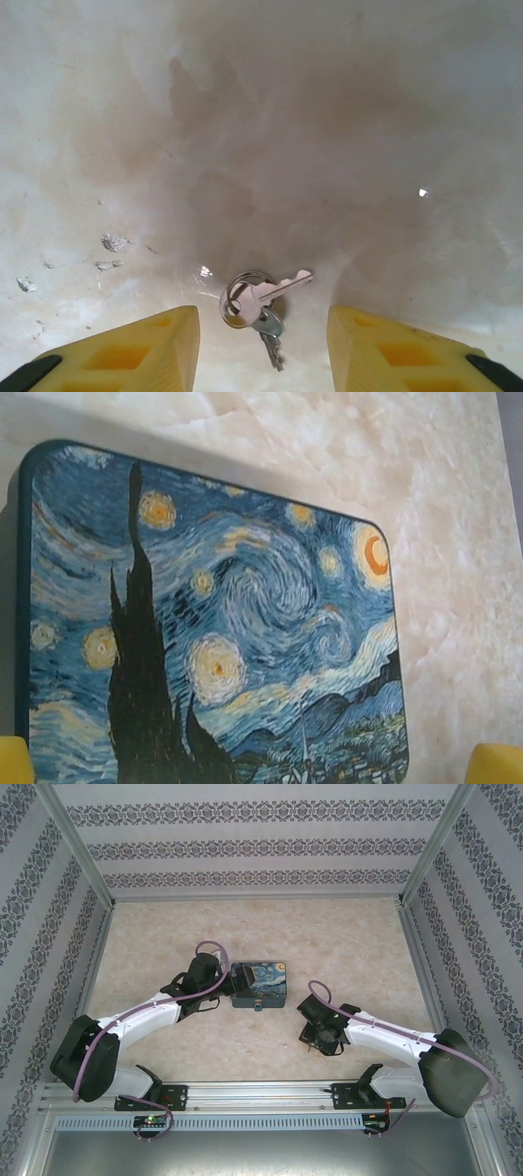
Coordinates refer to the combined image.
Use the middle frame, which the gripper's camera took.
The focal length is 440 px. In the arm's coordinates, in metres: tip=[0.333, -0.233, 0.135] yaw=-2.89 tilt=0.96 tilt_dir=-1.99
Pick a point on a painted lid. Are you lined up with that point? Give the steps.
Painted lid: at (219, 655)
Going straight down, the gripper lands at: (143, 747)
Gap right in the picture ≈ 0.026 m
Gap up in the picture ≈ 0.029 m
Picture right, in the arm's axes = (cos(yaw), sin(yaw)) = (cos(-2.89), sin(-2.89)) = (-0.969, -0.249)
Picture up, in the arm's axes = (-sin(yaw), cos(yaw)) = (0.249, -0.969)
Move = gap right · picture right + gap up · picture up = 0.026 · (-0.969, -0.249) + 0.029 · (0.249, -0.969) = (-0.018, -0.035) m
Goal = tip + move = (0.333, -0.233) + (-0.018, -0.035) = (0.315, -0.268) m
Distance to move = √((-0.018)² + (-0.035)²) = 0.039 m
Lined up (within 0.02 m)? 0.039 ≥ 0.02, so no
